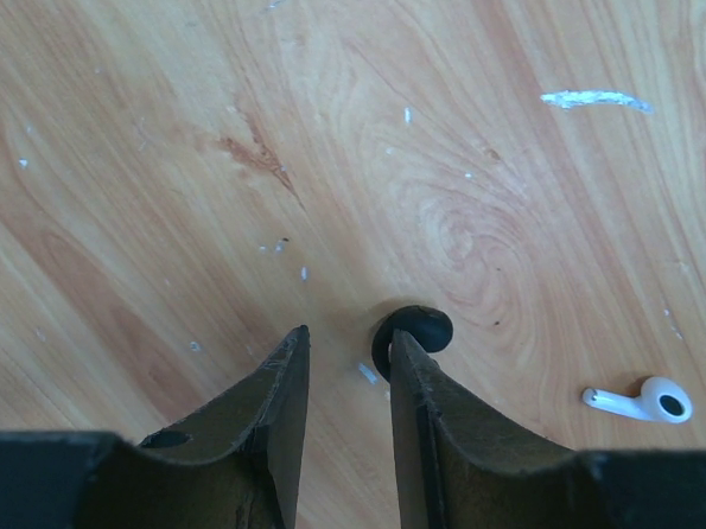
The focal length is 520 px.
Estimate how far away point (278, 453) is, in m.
0.08
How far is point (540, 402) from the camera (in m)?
0.17
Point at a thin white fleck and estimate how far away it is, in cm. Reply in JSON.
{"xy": [567, 100], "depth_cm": 14.8}
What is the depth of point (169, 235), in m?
0.15
